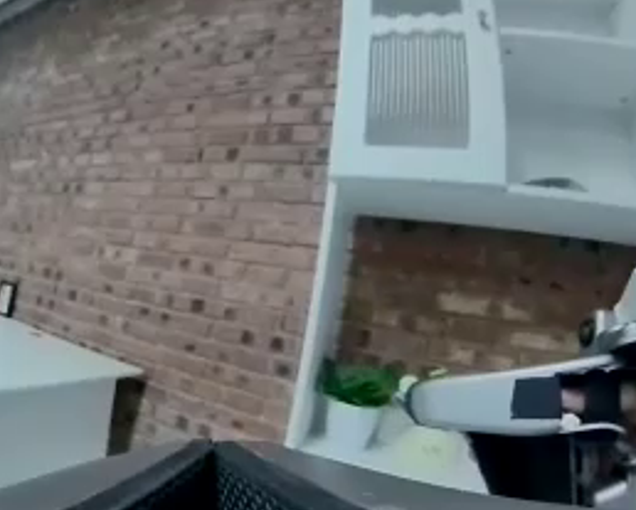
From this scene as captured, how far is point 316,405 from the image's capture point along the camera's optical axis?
74.9 cm

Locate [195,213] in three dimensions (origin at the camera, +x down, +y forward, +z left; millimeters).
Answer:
(-130, 1086, 364)

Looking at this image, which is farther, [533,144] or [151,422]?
[151,422]

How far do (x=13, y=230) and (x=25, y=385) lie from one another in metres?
1.024

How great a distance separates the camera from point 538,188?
626 mm

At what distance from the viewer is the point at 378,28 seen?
710mm

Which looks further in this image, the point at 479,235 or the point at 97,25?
the point at 97,25

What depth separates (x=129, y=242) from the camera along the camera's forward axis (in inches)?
44.10

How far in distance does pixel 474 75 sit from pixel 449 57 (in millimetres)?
58

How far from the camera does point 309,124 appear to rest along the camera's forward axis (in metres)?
1.064

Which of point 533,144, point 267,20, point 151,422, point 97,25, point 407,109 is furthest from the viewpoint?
point 97,25

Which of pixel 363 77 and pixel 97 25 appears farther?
pixel 97 25

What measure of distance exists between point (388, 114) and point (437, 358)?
22.22 inches

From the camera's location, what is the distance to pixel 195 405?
99.2cm

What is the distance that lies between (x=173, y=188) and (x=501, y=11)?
42.98 inches

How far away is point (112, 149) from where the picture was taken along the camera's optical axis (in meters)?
1.199

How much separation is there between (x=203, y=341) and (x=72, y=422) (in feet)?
1.396

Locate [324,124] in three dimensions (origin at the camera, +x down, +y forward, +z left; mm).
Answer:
(-370, 1054, -27)

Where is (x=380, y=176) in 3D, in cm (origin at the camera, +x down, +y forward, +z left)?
(-13.7, 66.7, -11.2)

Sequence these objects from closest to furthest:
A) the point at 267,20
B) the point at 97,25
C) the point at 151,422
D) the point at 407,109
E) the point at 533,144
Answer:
1. the point at 407,109
2. the point at 533,144
3. the point at 151,422
4. the point at 267,20
5. the point at 97,25

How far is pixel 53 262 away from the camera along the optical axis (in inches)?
46.40

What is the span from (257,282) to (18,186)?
4.097 ft

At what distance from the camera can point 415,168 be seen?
65.7cm
